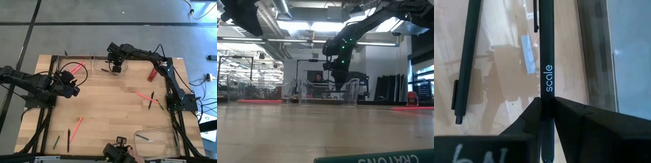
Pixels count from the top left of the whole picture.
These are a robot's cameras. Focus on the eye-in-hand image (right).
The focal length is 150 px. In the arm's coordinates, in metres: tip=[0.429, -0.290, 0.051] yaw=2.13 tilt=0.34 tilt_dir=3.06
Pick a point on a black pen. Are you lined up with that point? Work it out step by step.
Black pen: pixel (546, 54)
Going straight down, the gripper lands at: (531, 91)
Error right in the image ≈ -0.003 m
Error up in the image ≈ 0.036 m
Image right, in the arm's axes = (cos(yaw), sin(yaw)) = (cos(2.13), sin(2.13)) = (-0.531, 0.848)
Image up, in the arm's axes = (-sin(yaw), cos(yaw)) = (-0.848, -0.531)
Move = error right · image right + error up · image up = -0.003 · (-0.531, 0.848) + 0.036 · (-0.848, -0.531) = (-0.029, -0.022) m
Target = tip + move = (0.429, -0.290) + (-0.029, -0.022) = (0.400, -0.312) m
Length of the move = √((-0.029)² + (-0.022)²) = 0.036 m
Lined up (within 0.02 m)? 0.036 ≥ 0.02, so no
